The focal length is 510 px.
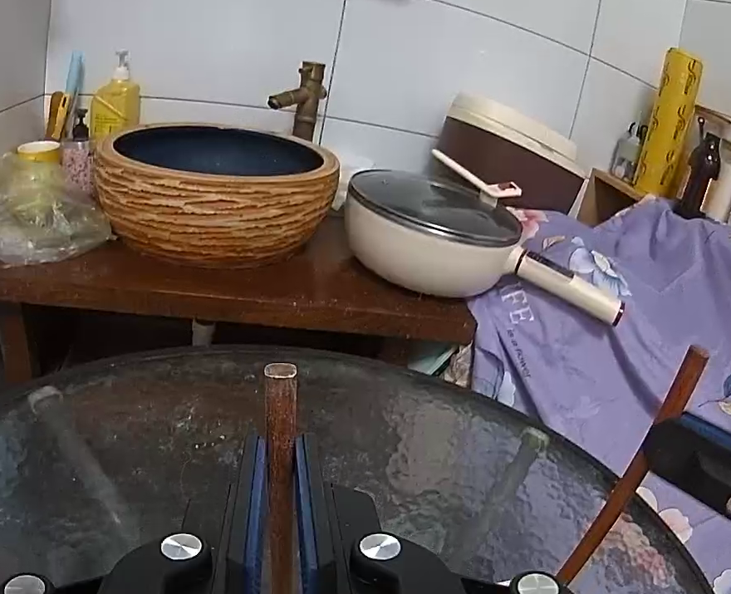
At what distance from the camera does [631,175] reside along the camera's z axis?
1.114 meters

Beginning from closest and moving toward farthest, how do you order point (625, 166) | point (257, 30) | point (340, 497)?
point (340, 497) → point (257, 30) → point (625, 166)

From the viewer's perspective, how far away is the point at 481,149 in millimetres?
880

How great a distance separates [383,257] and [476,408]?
267mm

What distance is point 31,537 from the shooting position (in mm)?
281

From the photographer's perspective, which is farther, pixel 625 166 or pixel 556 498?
pixel 625 166

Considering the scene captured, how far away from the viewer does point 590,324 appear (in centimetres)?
73.6

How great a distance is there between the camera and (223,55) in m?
0.901

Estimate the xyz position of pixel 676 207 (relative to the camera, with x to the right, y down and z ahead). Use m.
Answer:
(0.677, -0.194, 0.940)

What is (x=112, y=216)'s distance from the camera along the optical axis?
66.1cm

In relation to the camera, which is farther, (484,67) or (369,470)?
(484,67)

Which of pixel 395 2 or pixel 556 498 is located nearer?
pixel 556 498

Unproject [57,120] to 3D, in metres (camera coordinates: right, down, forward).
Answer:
(-0.578, -0.351, 0.811)

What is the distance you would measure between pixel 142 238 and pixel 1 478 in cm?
41.1

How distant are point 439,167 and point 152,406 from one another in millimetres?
776

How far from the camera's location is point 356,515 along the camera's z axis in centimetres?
8.9

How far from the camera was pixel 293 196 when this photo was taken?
666 millimetres

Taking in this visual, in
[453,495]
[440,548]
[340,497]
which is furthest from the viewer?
[453,495]

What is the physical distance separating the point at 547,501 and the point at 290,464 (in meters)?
0.422

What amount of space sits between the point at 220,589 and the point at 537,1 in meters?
1.219

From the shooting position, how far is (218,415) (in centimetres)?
45.4

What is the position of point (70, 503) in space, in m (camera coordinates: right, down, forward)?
(-0.221, 0.159, 0.319)

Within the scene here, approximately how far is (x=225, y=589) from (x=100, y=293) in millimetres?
625
